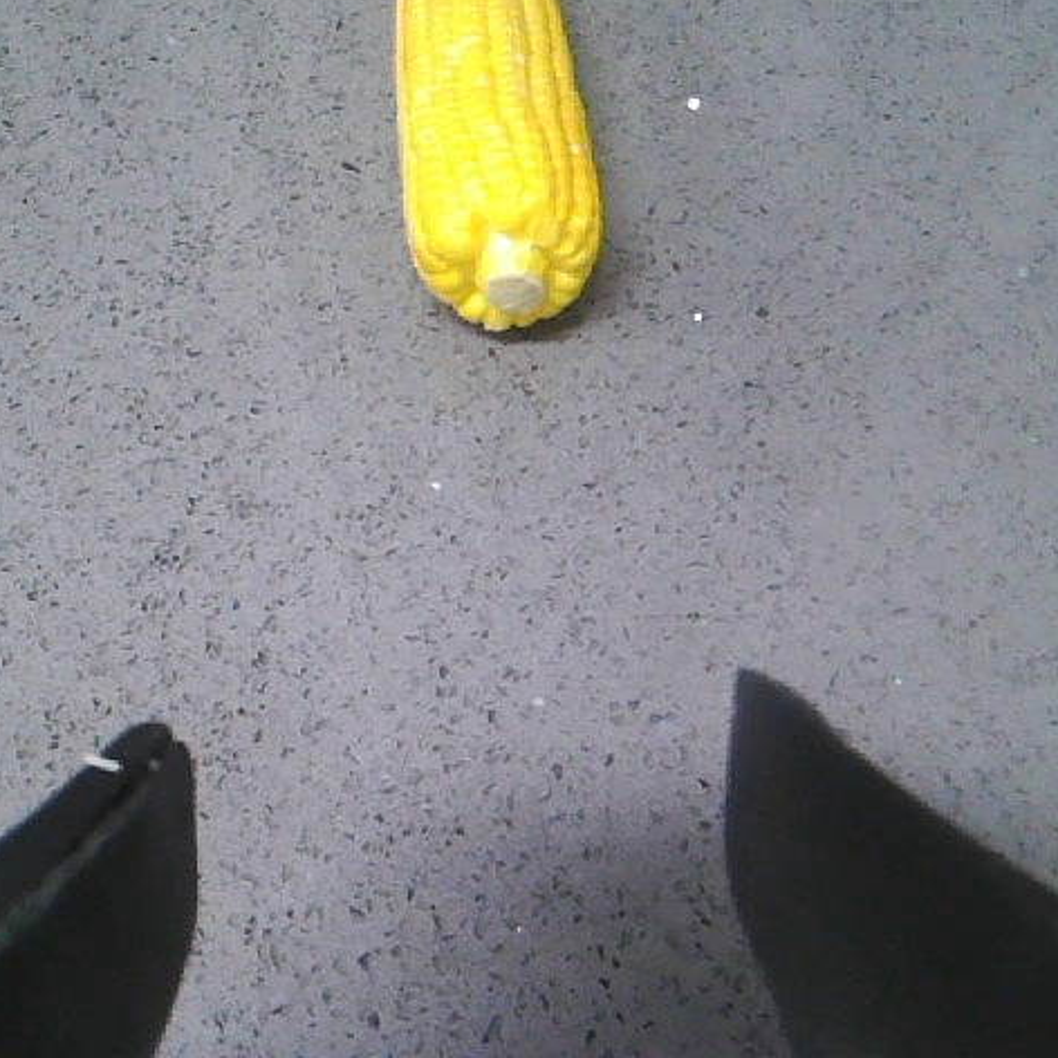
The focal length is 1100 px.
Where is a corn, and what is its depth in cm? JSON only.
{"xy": [500, 173], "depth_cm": 26.5}
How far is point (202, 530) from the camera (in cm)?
26.8
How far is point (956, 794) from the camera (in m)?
0.235
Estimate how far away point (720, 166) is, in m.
0.327
